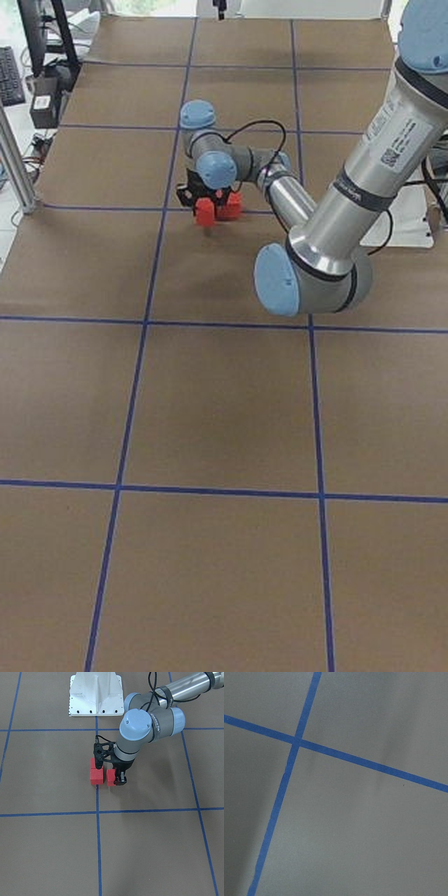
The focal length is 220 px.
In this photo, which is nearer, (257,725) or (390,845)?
(257,725)

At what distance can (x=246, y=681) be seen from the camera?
270 mm

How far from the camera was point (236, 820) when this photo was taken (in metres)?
0.28

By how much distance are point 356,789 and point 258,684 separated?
0.19 m

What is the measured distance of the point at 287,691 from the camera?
0.28 metres

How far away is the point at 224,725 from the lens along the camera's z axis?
0.27m

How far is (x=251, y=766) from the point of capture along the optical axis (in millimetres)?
278

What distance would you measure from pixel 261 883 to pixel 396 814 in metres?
0.21

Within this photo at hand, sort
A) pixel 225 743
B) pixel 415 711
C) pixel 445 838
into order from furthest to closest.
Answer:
pixel 445 838 > pixel 415 711 > pixel 225 743

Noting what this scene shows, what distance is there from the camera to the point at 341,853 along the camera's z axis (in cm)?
30.5

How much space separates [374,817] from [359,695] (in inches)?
6.68

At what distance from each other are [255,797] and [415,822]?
22.9 centimetres

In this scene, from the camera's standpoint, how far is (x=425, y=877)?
0.33 meters

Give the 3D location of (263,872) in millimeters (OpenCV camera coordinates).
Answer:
(-99, 121, 289)

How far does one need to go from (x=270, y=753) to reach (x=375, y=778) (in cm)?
14.8

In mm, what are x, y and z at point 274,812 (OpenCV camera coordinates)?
(-84, 39, 286)

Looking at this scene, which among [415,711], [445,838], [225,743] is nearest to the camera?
[225,743]

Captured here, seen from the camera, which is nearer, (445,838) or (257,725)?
(257,725)

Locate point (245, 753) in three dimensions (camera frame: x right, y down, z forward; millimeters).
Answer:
(-119, -40, 276)

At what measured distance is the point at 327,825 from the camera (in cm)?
29.9

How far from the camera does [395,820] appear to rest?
0.31m

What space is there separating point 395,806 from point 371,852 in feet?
0.24

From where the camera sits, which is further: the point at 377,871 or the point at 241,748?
the point at 377,871
